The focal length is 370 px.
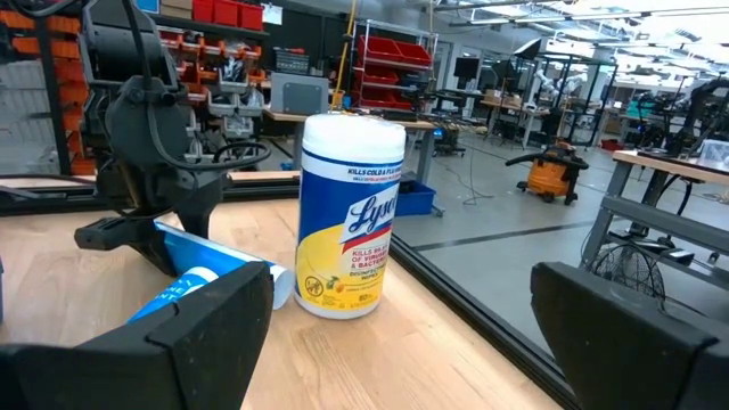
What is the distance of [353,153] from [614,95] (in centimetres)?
626.3

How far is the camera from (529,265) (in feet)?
7.77

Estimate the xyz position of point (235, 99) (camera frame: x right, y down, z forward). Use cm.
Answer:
(-74.0, -60.2, 205.6)

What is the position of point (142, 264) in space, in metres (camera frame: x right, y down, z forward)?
(-0.280, 0.073, 0.455)

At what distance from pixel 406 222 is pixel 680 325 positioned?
274.7cm

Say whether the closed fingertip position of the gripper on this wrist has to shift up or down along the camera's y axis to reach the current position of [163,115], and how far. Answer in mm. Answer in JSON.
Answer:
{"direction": "up", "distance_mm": 101}

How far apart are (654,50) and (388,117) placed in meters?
4.78

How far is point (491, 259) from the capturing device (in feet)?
7.85

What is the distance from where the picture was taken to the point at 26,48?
1990mm

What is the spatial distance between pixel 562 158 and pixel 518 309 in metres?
2.28

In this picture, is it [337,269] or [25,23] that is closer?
[337,269]

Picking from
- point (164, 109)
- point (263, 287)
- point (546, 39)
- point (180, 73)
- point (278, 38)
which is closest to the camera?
point (263, 287)

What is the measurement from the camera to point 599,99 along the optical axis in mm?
5263

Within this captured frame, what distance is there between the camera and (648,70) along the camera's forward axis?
510.1cm

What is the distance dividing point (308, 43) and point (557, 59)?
139.60 inches

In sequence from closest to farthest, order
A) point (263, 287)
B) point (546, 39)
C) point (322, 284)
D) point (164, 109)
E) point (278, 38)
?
1. point (263, 287)
2. point (164, 109)
3. point (322, 284)
4. point (278, 38)
5. point (546, 39)

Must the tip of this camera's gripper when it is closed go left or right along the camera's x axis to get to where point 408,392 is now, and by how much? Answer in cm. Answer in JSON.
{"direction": "right", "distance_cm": 2.7}

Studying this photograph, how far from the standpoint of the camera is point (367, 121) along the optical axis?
374 mm

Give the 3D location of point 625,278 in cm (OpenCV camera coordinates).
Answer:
(152.3, 42.3, 212.7)

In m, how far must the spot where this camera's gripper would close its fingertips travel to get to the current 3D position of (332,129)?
0.25

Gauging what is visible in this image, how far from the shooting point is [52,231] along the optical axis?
1.648ft

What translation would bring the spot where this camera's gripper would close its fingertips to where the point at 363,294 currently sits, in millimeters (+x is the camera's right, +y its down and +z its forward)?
(-13, 77, 289)

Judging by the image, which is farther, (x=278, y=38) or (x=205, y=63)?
(x=278, y=38)

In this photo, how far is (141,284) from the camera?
0.42m

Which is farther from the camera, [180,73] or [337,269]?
[180,73]

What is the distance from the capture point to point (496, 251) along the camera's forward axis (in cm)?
251.0

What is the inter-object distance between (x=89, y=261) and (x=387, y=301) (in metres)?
0.37
